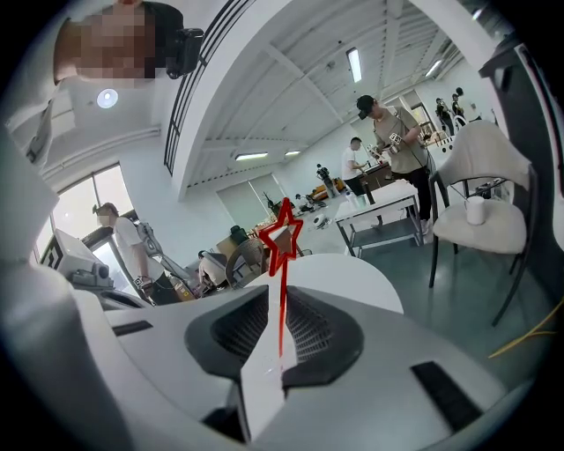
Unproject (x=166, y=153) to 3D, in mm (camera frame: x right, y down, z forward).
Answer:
(-3084, -1836, 2690)

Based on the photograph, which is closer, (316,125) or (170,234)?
(170,234)

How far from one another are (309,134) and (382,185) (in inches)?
134.08

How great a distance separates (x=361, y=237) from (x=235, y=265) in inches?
59.51

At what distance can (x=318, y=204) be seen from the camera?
476.5 cm

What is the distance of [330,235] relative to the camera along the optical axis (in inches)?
100.39

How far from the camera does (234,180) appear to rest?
14.959ft

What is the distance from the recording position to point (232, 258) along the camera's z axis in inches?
54.11

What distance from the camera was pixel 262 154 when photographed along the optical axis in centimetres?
351.2

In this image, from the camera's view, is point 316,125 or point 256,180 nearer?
point 316,125

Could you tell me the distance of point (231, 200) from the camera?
440.6 cm

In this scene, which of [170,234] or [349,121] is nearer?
[170,234]

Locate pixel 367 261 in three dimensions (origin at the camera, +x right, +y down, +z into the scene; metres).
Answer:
(0.833, 0.382, 1.100)

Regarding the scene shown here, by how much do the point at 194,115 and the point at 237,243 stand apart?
3450 mm

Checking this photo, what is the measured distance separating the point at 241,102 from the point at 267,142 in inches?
75.85

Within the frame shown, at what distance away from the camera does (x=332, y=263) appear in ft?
1.141

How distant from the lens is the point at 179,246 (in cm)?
298.2

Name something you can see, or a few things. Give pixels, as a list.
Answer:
- star stick [282,300]
